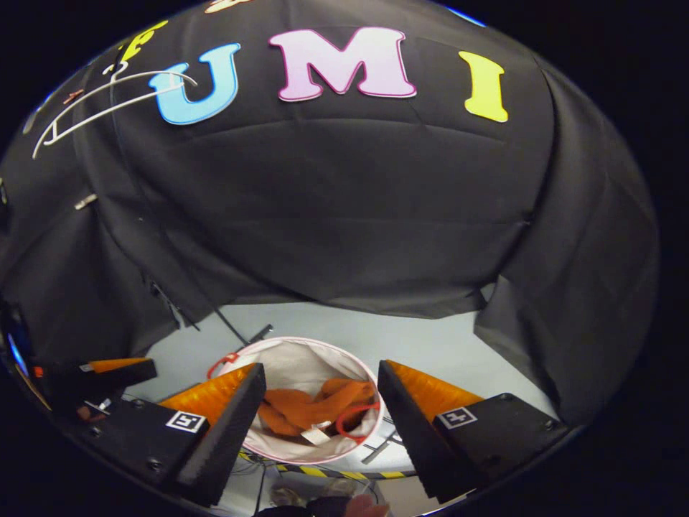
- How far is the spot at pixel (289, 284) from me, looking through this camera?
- Around 0.934 meters.
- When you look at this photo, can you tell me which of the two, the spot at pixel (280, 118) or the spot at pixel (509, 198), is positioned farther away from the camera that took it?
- The spot at pixel (509, 198).
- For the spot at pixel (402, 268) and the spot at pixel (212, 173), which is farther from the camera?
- The spot at pixel (402, 268).
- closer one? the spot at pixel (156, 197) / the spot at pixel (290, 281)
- The spot at pixel (156, 197).
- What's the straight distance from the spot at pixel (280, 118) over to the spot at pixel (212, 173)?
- Around 0.277 meters.
